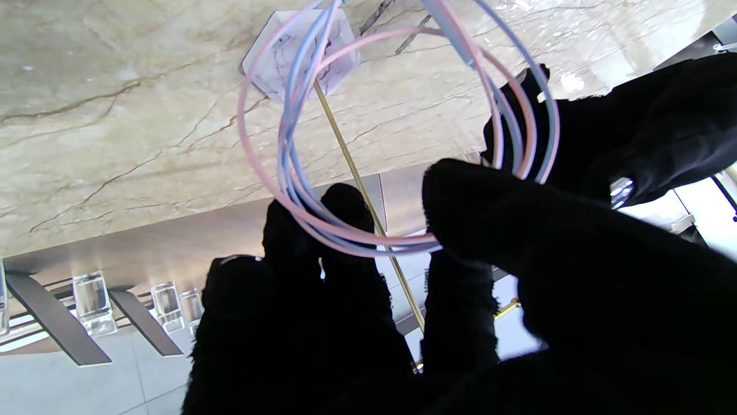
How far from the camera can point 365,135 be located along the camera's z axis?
0.452m

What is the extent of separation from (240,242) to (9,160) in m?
0.293

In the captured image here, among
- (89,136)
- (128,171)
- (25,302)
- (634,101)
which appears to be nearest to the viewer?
(634,101)

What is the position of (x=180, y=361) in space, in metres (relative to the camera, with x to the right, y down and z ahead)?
(-0.250, 0.205, 0.415)

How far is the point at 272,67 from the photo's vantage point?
0.795 ft

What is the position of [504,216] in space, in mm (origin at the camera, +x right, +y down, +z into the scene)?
(30, 2, 69)

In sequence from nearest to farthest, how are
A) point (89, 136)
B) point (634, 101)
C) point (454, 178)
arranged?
point (454, 178) < point (634, 101) < point (89, 136)

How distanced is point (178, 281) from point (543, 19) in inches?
23.00

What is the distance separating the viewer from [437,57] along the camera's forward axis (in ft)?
1.134

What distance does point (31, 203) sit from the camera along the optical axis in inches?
11.52

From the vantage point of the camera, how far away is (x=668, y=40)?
59.6cm

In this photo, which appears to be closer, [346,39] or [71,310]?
[346,39]

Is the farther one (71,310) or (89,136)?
(71,310)

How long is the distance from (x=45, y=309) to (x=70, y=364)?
0.077 meters

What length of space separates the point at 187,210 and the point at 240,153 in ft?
0.488

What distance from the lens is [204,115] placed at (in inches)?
11.13

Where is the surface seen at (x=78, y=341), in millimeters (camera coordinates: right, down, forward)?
(-361, 166, 385)

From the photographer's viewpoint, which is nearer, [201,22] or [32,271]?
[201,22]

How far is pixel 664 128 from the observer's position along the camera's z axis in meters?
0.148

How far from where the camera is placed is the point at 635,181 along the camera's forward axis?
5.81 inches

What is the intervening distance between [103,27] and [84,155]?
139mm

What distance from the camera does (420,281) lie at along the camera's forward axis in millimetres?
648

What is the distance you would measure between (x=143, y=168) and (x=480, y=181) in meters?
0.351
